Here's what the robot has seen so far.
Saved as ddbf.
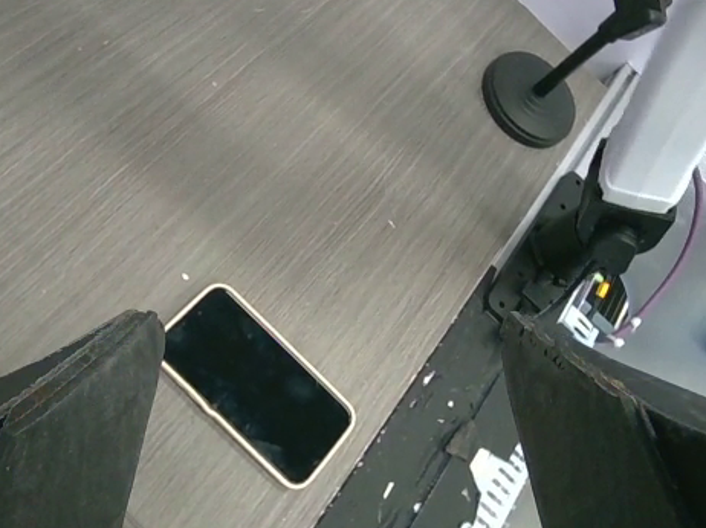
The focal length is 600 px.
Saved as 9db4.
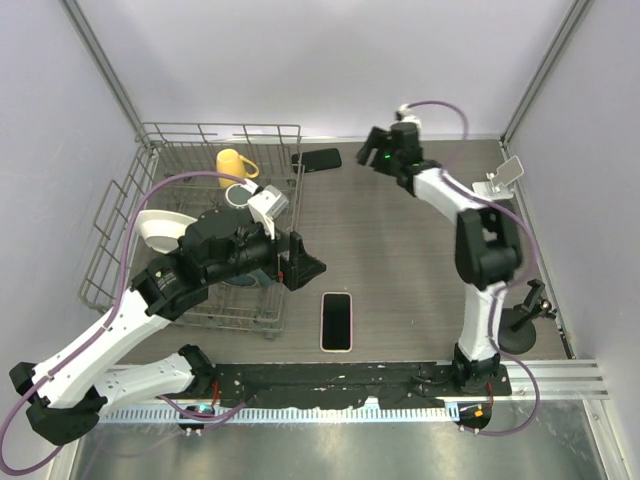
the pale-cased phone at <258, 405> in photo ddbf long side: 6.0 inches
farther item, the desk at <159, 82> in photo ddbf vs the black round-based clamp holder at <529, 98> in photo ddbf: the black round-based clamp holder
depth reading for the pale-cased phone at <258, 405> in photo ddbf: 16.8 inches
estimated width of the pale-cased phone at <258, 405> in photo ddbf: 2.9 inches
